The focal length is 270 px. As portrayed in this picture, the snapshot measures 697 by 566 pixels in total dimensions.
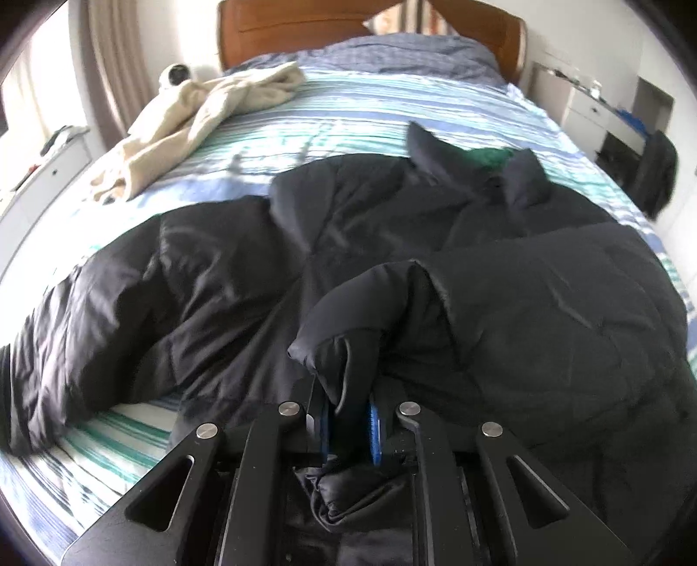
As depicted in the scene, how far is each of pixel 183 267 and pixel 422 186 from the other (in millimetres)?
214

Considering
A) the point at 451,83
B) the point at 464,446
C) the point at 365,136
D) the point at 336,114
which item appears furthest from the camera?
the point at 451,83

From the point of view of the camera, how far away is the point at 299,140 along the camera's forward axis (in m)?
0.34

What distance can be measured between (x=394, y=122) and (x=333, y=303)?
0.45 metres

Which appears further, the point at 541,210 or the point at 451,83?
the point at 451,83

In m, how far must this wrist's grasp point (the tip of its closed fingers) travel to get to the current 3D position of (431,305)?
0.05

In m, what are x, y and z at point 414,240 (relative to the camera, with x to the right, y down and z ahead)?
(0.050, -0.036, 0.194)

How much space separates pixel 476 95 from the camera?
72.3 cm

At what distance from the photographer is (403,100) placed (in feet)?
1.83

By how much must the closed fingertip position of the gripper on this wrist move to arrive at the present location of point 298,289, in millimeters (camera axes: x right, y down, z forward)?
(-32, -35, 44)

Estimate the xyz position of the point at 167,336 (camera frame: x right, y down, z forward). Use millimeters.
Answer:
(-114, 30, 142)

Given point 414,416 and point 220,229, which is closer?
point 414,416

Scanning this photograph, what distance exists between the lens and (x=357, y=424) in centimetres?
8.8

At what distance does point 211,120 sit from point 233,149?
120 millimetres

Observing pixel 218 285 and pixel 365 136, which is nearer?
pixel 218 285

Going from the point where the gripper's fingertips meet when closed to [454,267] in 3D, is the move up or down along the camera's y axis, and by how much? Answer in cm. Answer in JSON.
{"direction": "up", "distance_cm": 4.7}

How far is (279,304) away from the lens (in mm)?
169

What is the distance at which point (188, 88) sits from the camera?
40.5 cm

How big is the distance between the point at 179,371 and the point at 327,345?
110 millimetres

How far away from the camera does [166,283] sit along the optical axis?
0.487 ft

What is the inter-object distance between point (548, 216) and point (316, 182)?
0.788 feet

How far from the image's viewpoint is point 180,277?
5.99 inches

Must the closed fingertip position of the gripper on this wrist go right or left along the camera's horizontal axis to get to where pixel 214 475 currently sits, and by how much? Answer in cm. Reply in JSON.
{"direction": "left", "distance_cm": 3.4}

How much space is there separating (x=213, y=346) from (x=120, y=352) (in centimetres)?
6.6

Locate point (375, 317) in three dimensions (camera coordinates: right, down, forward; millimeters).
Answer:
(11, 11, 101)

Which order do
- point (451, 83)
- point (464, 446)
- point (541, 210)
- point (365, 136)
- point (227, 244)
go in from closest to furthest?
1. point (464, 446)
2. point (227, 244)
3. point (541, 210)
4. point (365, 136)
5. point (451, 83)

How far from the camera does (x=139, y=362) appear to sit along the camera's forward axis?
0.432 feet
